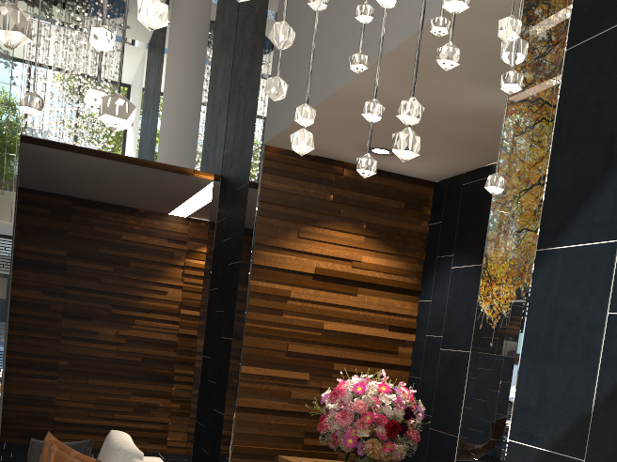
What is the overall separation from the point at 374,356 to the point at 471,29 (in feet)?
9.80

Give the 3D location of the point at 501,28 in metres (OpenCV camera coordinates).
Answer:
(0.27, -0.27, 1.23)

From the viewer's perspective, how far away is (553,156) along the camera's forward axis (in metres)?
2.39

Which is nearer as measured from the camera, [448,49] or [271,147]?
[448,49]

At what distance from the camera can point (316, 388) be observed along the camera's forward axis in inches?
227

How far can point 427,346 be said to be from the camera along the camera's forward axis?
579 centimetres

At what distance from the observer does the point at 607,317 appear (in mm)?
2003

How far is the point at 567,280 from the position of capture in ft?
7.20

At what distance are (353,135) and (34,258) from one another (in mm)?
5364

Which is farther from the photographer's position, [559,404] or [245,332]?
[245,332]

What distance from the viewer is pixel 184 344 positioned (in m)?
9.77

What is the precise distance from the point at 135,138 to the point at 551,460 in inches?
213

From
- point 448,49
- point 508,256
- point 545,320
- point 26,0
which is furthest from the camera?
point 26,0

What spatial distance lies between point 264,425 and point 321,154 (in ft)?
6.25

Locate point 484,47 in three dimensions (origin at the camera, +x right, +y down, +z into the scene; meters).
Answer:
(0.73, -0.73, 3.58)

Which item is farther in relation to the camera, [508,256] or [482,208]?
[482,208]

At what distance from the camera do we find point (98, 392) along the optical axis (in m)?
9.42

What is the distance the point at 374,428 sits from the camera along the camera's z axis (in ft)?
15.6

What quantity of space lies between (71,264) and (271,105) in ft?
15.1

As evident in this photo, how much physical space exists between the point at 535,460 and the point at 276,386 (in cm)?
366

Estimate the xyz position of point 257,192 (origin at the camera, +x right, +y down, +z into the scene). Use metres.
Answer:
(-0.34, -0.24, 5.81)

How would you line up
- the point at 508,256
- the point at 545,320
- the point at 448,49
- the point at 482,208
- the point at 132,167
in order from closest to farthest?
the point at 448,49 < the point at 545,320 < the point at 508,256 < the point at 482,208 < the point at 132,167

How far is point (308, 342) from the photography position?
19.0 feet
